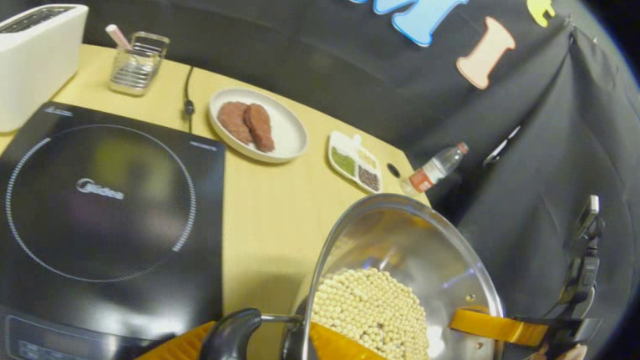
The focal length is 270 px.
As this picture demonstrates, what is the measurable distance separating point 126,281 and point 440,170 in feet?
2.403

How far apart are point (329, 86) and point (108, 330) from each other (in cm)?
76.5

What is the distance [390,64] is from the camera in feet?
2.321

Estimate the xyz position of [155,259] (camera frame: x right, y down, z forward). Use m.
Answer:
(-0.146, 0.083, 0.199)

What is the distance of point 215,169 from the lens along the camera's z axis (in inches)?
12.53

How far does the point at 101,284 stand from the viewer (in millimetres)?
149

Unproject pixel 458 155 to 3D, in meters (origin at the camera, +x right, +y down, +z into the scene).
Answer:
(0.400, -0.080, 0.690)

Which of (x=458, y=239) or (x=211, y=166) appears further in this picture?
(x=211, y=166)

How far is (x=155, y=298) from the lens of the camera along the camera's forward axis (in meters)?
0.174

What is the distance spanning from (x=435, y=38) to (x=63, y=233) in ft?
3.099

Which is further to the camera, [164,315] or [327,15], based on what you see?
[327,15]

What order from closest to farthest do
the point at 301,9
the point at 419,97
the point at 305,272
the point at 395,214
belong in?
the point at 395,214 < the point at 305,272 < the point at 301,9 < the point at 419,97

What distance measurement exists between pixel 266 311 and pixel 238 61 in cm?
62.5

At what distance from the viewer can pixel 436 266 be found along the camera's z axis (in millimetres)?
274

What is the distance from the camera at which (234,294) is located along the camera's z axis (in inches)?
10.71

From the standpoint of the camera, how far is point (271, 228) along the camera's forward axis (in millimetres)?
377

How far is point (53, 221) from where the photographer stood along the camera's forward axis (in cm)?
14.7

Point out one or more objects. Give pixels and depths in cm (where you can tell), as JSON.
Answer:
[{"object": "white toaster", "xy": [15, 63]}, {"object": "small wire basket", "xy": [136, 63]}, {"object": "pot", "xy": [405, 247], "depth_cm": 26.5}, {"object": "induction cooktop", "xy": [94, 216], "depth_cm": 18.1}]
